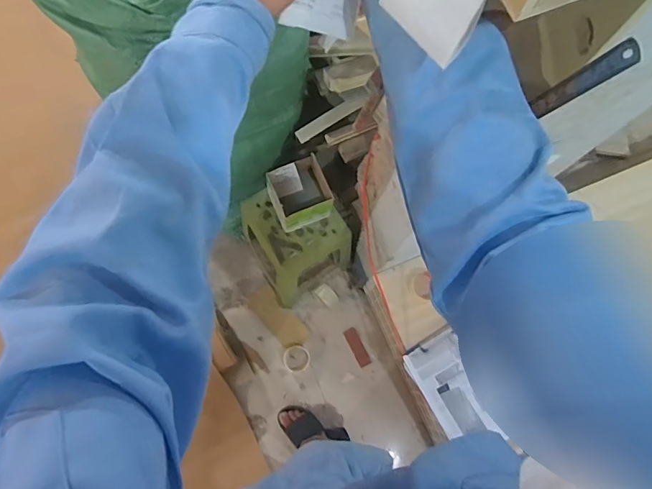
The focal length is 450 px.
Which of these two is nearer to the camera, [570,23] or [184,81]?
[184,81]

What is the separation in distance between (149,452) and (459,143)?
0.315 meters

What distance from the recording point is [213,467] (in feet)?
4.383

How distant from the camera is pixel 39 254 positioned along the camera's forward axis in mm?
253

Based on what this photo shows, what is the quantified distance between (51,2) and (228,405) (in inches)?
46.09

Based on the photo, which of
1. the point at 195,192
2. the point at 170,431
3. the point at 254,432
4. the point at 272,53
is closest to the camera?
the point at 170,431

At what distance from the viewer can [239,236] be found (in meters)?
1.553

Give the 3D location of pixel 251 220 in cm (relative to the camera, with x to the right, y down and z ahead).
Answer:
(-22.2, -7.1, 132.2)

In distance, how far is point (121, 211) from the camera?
10.33 inches

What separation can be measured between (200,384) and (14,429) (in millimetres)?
111

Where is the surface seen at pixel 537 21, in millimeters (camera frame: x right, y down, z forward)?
(186, -198, 415)

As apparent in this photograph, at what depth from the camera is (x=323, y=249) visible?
130.3 centimetres

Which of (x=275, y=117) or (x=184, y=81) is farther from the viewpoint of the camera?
(x=275, y=117)

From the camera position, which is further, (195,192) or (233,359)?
(233,359)

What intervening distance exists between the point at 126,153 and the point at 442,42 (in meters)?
0.234

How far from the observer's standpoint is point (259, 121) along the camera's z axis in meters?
1.260

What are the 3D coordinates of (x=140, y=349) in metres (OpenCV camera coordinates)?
(-0.116, 0.066, 0.275)

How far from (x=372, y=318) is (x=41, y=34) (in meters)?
1.514

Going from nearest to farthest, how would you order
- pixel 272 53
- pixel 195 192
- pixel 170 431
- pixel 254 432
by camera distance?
pixel 170 431, pixel 195 192, pixel 272 53, pixel 254 432

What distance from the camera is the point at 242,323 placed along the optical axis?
150.7 centimetres

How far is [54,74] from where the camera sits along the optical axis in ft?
5.107

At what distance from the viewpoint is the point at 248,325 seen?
4.952 feet

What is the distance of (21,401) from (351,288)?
53.04 inches
